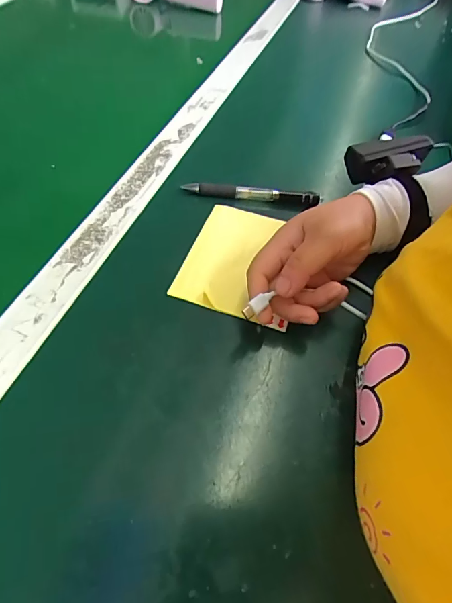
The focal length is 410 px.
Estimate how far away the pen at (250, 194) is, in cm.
40.8
